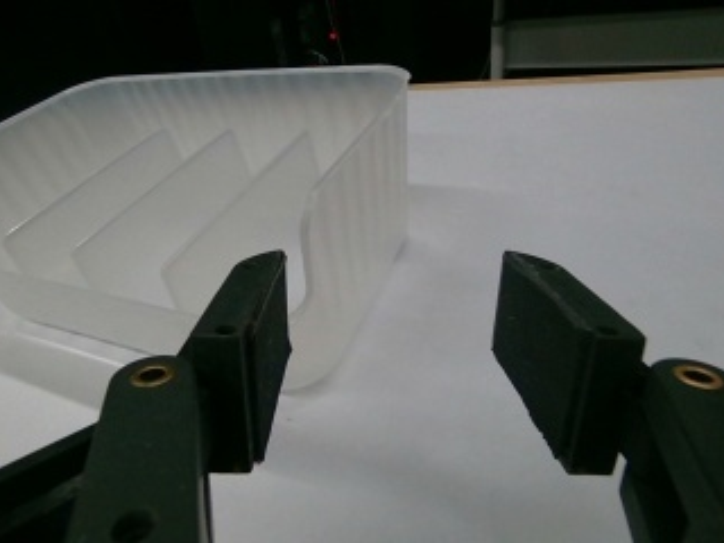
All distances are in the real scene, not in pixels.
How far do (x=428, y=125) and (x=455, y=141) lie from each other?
0.120 ft

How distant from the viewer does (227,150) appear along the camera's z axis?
281 millimetres

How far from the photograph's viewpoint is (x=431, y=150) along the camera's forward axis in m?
0.359

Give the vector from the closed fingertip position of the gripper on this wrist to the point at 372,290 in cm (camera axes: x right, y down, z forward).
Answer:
(-0.1, 0.1, 12.9)

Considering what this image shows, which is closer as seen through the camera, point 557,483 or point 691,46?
point 557,483

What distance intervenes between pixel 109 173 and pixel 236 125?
78mm

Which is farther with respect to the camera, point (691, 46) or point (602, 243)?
point (691, 46)

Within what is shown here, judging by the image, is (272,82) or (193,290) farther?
(272,82)

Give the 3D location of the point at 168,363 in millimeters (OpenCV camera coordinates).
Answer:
(-29, 14, 72)

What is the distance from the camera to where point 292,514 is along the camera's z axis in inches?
6.83

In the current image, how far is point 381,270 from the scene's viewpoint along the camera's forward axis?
0.248 metres

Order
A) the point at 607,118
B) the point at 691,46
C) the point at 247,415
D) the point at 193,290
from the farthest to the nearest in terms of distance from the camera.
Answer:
the point at 691,46
the point at 607,118
the point at 193,290
the point at 247,415

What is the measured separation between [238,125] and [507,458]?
0.731ft

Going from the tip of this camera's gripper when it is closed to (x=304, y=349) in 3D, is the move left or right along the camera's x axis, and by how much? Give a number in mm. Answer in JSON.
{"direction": "left", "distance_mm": 29}

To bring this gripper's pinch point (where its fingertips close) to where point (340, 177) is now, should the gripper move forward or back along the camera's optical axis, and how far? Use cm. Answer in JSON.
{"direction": "forward", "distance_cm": 6.5}

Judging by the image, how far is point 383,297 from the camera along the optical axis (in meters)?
0.249

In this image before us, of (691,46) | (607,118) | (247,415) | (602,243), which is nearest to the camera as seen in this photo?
(247,415)

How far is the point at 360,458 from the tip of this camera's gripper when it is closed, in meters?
0.097

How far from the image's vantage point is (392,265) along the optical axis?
267mm

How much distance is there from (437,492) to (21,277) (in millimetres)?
211

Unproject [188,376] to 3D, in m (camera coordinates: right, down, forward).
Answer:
(-0.025, 0.015, 0.069)

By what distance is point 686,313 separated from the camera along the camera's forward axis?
0.703 feet

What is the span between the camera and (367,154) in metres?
0.199

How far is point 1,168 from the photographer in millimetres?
271

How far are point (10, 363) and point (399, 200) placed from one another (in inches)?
8.76

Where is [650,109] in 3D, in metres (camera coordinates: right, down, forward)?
(0.207, -0.116, 0.356)

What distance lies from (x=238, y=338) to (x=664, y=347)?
0.634 ft
